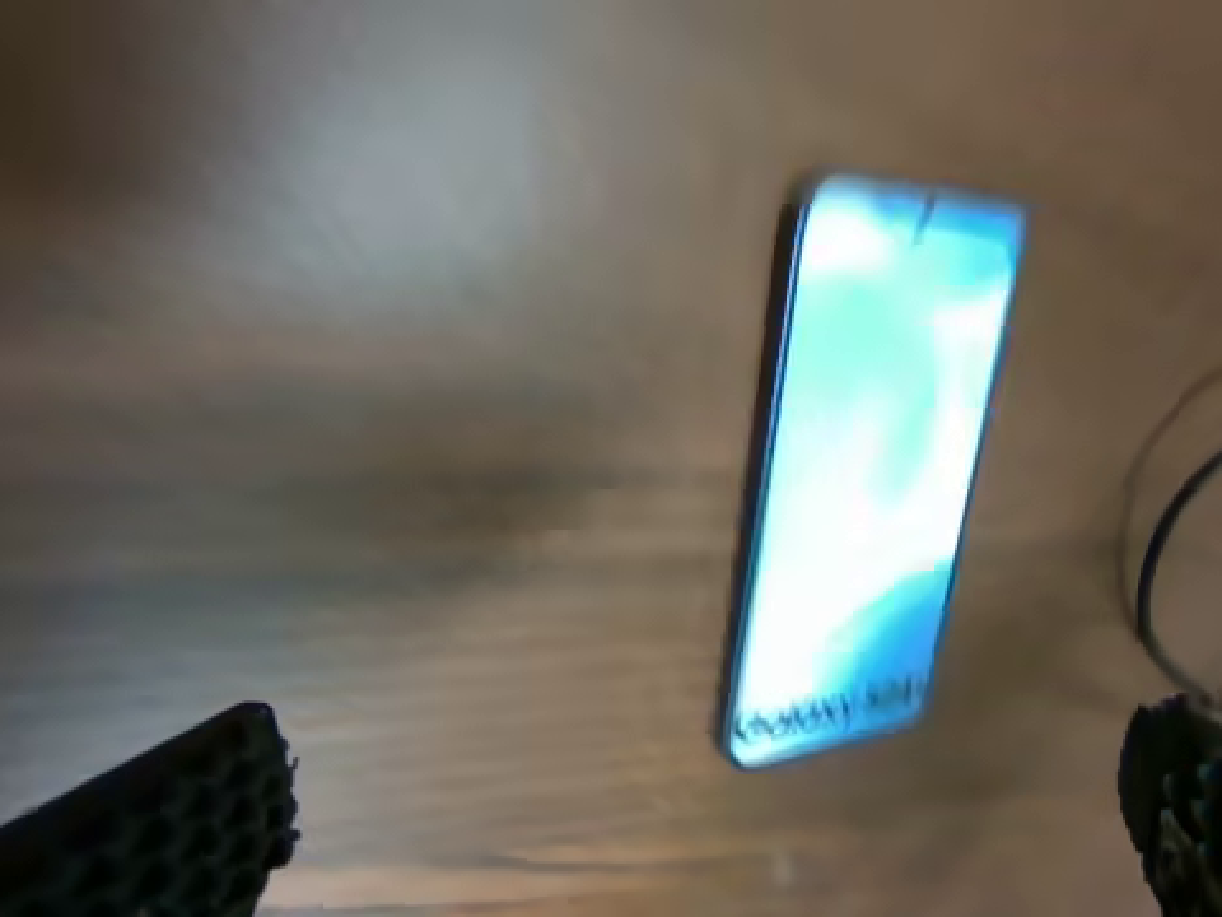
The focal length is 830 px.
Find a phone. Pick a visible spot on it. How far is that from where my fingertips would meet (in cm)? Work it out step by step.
Where the fingertips would meet: at (684, 753), depth ~ 9.5 cm
Phone: at (897, 263), depth ~ 21.3 cm
Ahead = object depth - fingertip depth = 21.3 - 9.5 = 11.8 cm
Right of the fingertips ~ 5.4 cm
Down from the fingertips ~ -8.4 cm
Straight-line distance = sqrt(ahead**2 + right**2 + down**2) = sqrt(11.8**2 + 5.4**2 + (-8.4)**2) = 15.5 cm
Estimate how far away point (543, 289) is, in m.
0.18
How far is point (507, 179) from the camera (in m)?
0.17
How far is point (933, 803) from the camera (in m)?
0.30
